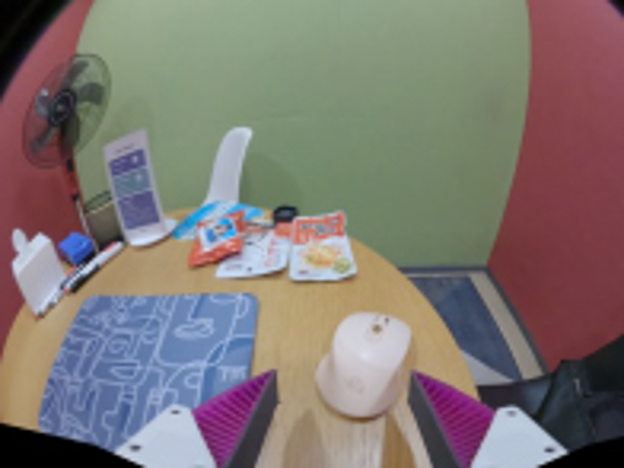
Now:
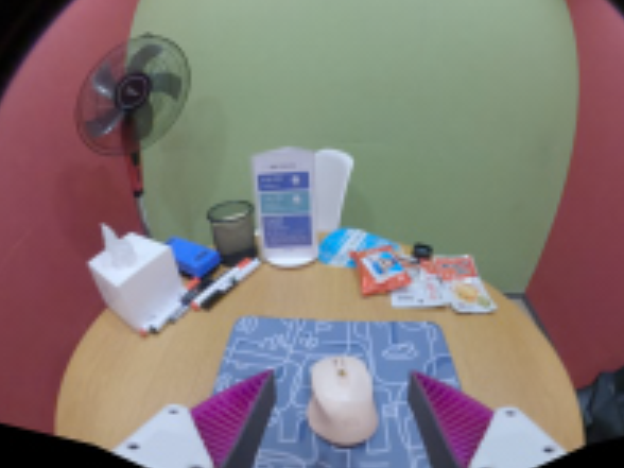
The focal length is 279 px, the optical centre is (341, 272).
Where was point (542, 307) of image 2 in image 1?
[507, 279]
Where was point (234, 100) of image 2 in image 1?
[157, 95]
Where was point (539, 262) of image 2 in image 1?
[500, 230]
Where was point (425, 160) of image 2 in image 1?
[350, 127]
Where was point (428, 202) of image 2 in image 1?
[359, 172]
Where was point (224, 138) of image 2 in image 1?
[151, 133]
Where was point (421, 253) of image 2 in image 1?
[283, 216]
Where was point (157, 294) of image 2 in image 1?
[44, 282]
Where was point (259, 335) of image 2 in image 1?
[93, 312]
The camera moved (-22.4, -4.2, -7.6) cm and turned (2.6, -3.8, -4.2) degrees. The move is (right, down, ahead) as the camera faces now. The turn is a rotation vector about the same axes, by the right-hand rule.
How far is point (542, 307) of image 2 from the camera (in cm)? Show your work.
Match in image 1: (507, 279)
Lens distortion: too large to triangulate
Depth ~ 134.2 cm
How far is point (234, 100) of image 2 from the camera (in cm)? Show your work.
Match in image 1: (157, 95)
Lens distortion: too large to triangulate
Depth ~ 97.2 cm
